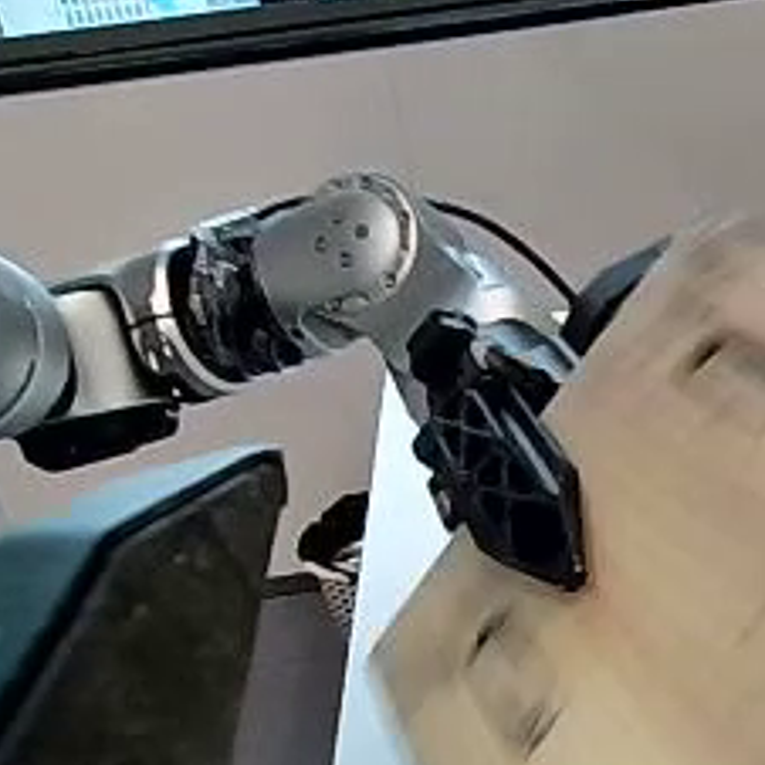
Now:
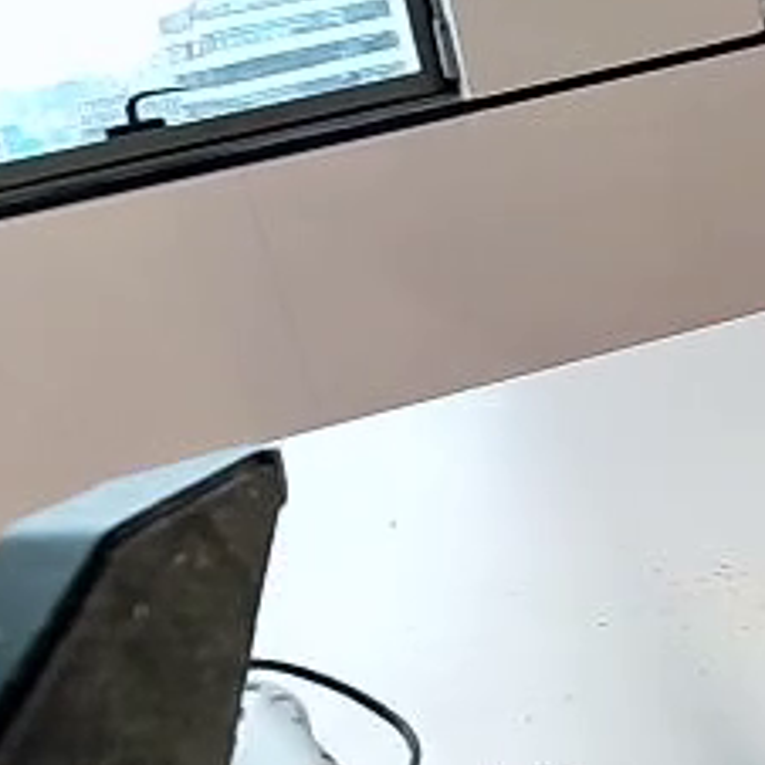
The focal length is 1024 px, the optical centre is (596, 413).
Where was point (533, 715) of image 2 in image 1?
hidden
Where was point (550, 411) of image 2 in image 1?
hidden
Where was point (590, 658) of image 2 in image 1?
hidden
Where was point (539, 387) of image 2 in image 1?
hidden
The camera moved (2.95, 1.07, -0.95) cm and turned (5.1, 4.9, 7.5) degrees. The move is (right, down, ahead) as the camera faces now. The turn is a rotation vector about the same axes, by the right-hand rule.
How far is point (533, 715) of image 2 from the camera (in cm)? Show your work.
In image 1: hidden, so can't triangulate
Estimated depth ≈ 50.9 cm
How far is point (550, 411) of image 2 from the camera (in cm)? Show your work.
In image 1: hidden, so can't triangulate
Estimated depth ≈ 85.0 cm
